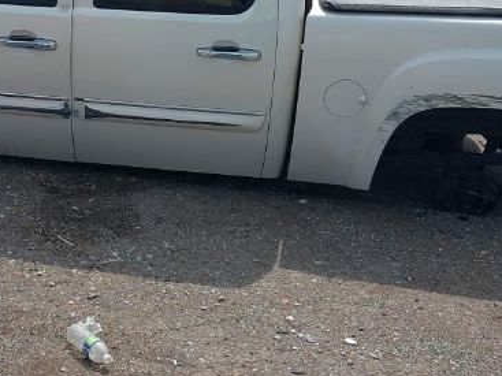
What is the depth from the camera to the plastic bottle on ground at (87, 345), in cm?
335.0
